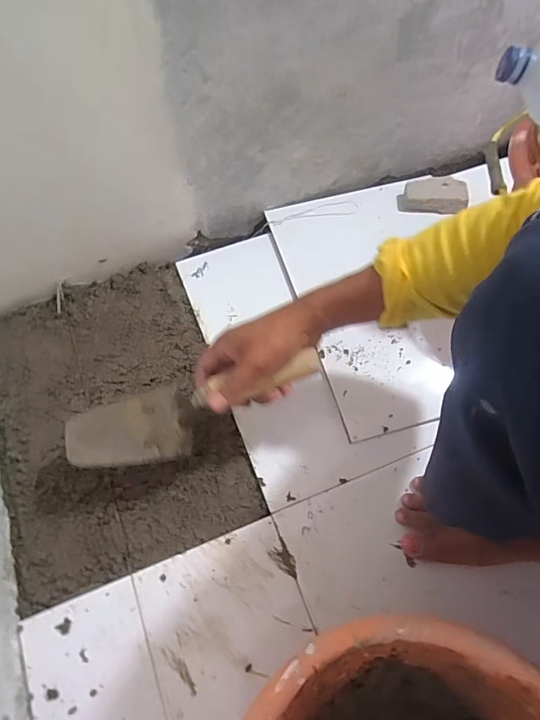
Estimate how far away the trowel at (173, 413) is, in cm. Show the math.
Edge pixels: (64, 432), (320, 368)
Real span ≈ 29.6 cm
Span in the image = sqrt((320 - 64)^2 + (432 - 368)^2) = 264 px
Focal length ≈ 440 px
Distance = focal length * real span / span in the image = 440 * 29.6 / 264 = 49.3 cm
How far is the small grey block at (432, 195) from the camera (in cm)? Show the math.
Edge pixels: (396, 198), (469, 198)
Real span ≈ 11.9 cm
Span in the image = 469 - 396 = 73 px
Distance = focal length * real span / span in the image = 440 * 11.9 / 73 = 71.7 cm
